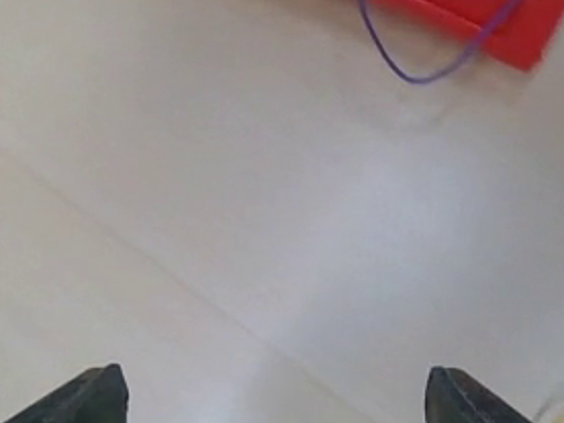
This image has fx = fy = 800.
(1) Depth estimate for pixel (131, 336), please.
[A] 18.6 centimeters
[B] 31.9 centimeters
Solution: B
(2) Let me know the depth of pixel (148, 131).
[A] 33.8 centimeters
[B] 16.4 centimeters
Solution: A
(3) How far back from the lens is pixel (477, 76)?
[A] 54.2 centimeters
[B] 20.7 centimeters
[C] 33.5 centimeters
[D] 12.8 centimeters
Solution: C
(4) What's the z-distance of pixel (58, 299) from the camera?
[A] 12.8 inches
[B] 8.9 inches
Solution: A
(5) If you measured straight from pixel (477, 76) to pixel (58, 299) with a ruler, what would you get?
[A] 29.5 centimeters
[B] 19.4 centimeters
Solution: B
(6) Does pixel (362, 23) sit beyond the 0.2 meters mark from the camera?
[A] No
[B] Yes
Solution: B
